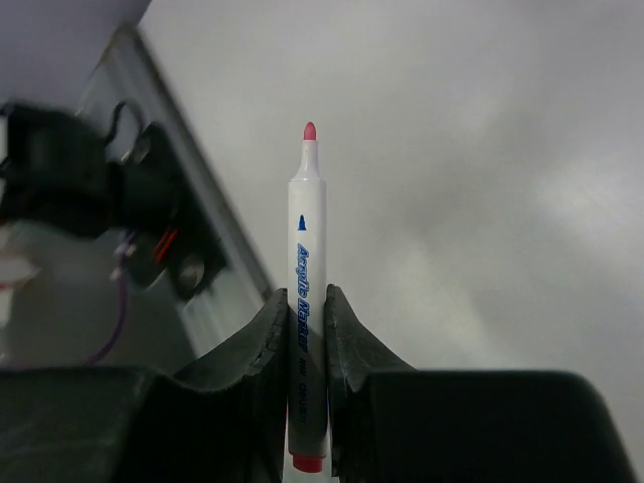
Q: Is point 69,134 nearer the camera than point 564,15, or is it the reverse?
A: Point 564,15, by the look of it.
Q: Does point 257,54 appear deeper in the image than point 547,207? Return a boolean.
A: True
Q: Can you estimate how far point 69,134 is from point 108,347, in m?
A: Looks like 0.257 metres.
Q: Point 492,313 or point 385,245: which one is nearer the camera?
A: That's point 492,313.
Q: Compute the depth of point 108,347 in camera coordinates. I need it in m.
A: Approximately 0.447 metres.
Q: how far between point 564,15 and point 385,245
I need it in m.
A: It comes to 0.158 metres.
